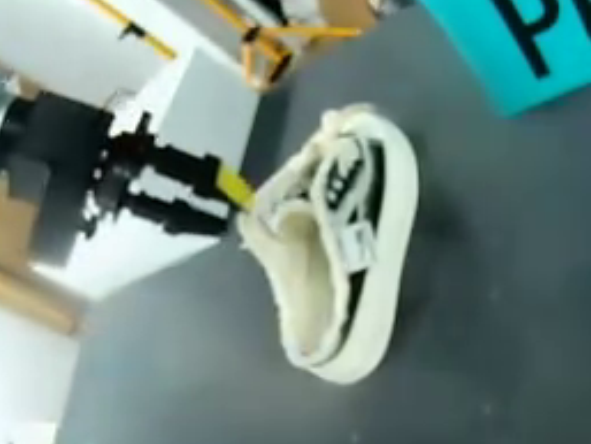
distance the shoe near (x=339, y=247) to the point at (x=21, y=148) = 233 mm
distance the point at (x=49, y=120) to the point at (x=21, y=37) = 1940 mm
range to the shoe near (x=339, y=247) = 351 mm
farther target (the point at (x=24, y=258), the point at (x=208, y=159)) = The point at (x=24, y=258)
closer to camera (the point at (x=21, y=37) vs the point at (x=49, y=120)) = The point at (x=49, y=120)
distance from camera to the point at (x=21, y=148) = 284 mm
